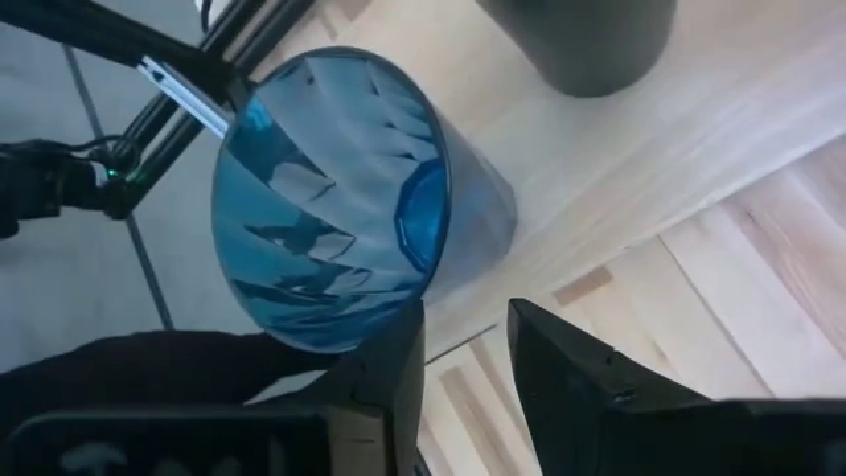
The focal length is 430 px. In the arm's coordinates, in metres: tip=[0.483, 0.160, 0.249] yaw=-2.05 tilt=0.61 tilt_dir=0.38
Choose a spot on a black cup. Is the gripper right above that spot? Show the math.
Black cup: at (591, 41)
Going straight down, the gripper lands at: (551, 284)
Gap right in the image ≈ 0.025 m
Gap up in the image ≈ 0.085 m
Image right, in the arm's axes = (cos(yaw), sin(yaw)) = (cos(-2.05), sin(-2.05)) = (-0.461, -0.887)
Image up, in the arm's axes = (-sin(yaw), cos(yaw)) = (0.887, -0.461)
Move = gap right × image right + gap up × image up = 0.025 × (-0.461, -0.887) + 0.085 × (0.887, -0.461) = (0.064, -0.061) m
New position = tip + move = (0.483, 0.160) + (0.064, -0.061) = (0.547, 0.099) m
Length of the move = √(0.064² + (-0.061)²) = 0.088 m
Lined up (within 0.02 m)? 0.088 ≥ 0.02, so no
